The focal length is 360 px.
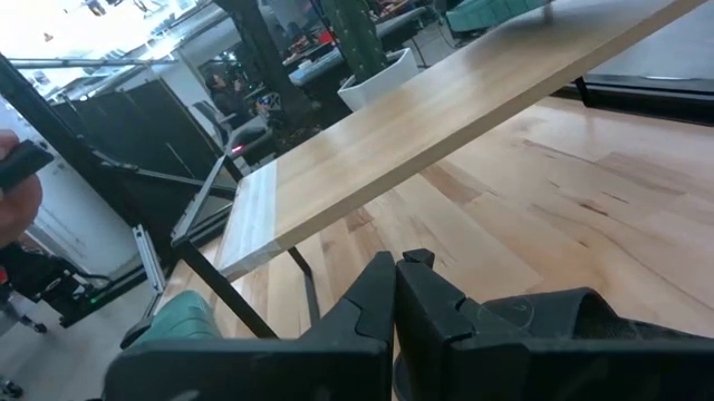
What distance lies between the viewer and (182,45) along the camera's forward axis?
3.45m

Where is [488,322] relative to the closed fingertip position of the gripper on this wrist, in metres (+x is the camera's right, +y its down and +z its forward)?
(0.012, 0.002, -0.046)

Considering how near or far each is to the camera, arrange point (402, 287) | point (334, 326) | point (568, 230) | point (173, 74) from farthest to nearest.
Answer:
1. point (173, 74)
2. point (568, 230)
3. point (402, 287)
4. point (334, 326)

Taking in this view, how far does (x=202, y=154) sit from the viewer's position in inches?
184.69

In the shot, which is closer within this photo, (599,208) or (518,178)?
(599,208)

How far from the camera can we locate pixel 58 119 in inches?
23.99

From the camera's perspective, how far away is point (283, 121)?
69.7cm

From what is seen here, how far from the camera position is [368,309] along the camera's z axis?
0.225ft

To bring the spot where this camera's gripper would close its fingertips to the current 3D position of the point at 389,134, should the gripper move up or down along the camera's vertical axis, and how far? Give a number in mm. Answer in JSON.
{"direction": "up", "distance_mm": 73}

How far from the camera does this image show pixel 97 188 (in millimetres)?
664

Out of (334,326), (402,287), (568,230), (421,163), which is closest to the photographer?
(334,326)

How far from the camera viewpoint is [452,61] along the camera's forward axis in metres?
0.37

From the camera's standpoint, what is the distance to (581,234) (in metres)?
0.30

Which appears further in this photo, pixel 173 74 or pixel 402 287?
pixel 173 74

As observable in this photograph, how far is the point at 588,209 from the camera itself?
1.035 ft

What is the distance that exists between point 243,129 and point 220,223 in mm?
460

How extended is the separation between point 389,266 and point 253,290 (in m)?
0.45

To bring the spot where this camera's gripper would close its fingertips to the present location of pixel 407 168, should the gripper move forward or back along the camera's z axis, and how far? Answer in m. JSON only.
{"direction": "forward", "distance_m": 0.118}

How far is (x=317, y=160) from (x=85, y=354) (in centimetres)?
321.3

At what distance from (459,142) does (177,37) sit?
155.90 inches

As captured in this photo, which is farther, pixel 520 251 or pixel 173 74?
pixel 173 74

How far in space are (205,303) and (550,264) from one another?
1.444 ft

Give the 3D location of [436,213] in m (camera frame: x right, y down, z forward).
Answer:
(0.092, 0.011, 0.429)

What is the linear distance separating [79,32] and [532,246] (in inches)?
164.21

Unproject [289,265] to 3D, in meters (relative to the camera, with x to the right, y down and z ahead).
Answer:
(-0.096, 0.085, 0.503)

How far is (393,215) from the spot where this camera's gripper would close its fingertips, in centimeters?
36.6

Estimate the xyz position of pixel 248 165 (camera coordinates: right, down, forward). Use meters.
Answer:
(-0.343, -0.121, 1.127)
